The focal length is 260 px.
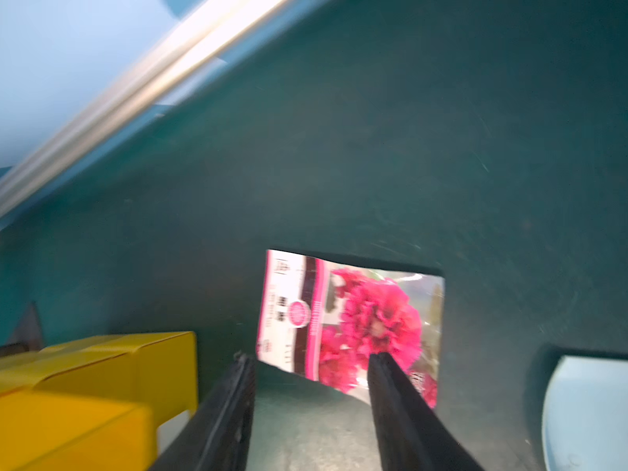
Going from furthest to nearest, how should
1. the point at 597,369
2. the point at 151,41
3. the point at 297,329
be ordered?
the point at 151,41 → the point at 297,329 → the point at 597,369

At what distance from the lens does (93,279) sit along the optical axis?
436mm

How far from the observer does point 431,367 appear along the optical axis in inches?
8.74

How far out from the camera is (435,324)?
224mm

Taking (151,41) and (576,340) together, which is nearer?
(576,340)

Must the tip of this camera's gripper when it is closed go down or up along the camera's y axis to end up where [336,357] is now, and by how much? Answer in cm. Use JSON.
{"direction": "down", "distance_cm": 5.9}

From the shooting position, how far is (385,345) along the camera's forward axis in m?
0.237

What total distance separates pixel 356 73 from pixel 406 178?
120mm

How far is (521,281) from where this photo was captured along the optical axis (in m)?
0.207

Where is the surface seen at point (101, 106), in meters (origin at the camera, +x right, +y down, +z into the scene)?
(-0.293, -0.165, 0.345)

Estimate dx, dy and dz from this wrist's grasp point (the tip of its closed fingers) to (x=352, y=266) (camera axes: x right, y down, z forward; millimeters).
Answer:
(34, -20, 158)

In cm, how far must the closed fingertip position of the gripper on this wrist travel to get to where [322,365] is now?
17.7

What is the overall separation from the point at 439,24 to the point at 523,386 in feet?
0.958

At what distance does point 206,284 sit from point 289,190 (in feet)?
0.510

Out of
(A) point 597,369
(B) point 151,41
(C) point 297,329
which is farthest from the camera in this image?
(B) point 151,41

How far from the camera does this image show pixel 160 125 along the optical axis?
1.305ft

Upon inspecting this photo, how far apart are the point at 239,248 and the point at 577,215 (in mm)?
306

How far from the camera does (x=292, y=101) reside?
302 millimetres

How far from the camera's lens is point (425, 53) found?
0.247 m

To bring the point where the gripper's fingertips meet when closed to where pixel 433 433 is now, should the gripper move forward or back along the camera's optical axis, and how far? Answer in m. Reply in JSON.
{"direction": "back", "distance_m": 0.036}

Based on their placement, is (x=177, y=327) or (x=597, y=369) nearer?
(x=597, y=369)

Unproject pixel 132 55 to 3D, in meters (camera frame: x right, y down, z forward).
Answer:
(-0.234, -0.215, 0.321)

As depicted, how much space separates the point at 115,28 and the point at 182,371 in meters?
0.377

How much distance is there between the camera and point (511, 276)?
0.687 ft

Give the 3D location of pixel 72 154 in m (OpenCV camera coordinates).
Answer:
(-0.362, -0.113, 0.377)

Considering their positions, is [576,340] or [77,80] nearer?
[576,340]

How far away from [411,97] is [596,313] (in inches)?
8.19
